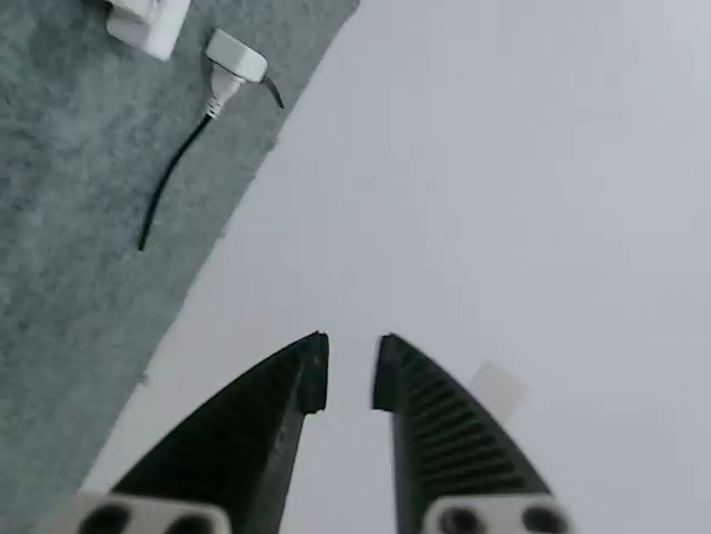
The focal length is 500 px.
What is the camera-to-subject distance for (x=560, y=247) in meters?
0.554

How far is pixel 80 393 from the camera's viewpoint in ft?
1.542

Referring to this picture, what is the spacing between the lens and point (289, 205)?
56.7cm

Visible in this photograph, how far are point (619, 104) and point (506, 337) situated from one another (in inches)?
11.41

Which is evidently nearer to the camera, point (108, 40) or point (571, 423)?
point (108, 40)

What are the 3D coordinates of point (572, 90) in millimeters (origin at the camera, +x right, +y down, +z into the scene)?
(231, -199, 565)

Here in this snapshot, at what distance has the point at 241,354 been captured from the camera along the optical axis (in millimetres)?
556

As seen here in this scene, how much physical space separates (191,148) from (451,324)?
1.042ft

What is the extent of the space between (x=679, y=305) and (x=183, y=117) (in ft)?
1.745

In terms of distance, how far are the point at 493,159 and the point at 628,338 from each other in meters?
0.243

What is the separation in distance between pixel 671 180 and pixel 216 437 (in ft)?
1.977

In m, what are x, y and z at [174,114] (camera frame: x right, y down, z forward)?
(-0.141, -0.114, 0.372)

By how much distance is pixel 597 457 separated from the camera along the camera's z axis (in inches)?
21.40

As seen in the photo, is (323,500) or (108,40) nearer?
(108,40)

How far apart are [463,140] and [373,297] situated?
20.4cm

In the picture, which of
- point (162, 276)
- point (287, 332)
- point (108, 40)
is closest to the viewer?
point (108, 40)

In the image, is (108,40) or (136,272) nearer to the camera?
(108,40)

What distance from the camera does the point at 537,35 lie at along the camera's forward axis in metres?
0.569

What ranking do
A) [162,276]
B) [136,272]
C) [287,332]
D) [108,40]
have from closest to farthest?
1. [108,40]
2. [136,272]
3. [162,276]
4. [287,332]

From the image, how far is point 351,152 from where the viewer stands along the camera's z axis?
568 millimetres

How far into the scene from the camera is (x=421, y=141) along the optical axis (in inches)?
22.33

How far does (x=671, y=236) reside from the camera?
55.2 centimetres

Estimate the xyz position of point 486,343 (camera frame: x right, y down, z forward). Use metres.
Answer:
(0.131, 0.082, 0.548)
